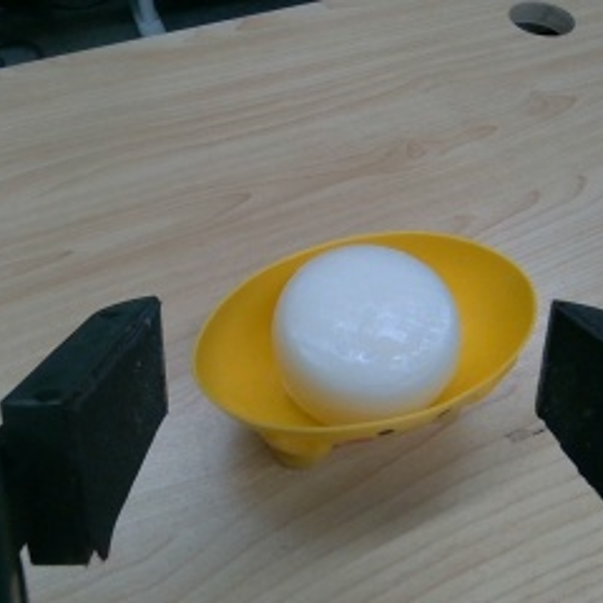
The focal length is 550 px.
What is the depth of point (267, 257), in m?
0.28
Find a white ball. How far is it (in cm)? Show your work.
Position in the image: (368, 330)
Edges: (278, 349), (458, 313)
Size in the image = sqrt((458 - 278)^2 + (349 - 313)^2) = 184 px
True size ≈ 6.3 cm
Distance from the camera = focal length * true size / size in the image = 550 * 6.3 / 184 = 18.8 cm
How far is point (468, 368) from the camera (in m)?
0.20
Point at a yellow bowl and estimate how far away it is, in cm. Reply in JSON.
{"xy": [491, 302], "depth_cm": 21.4}
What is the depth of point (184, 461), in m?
0.22
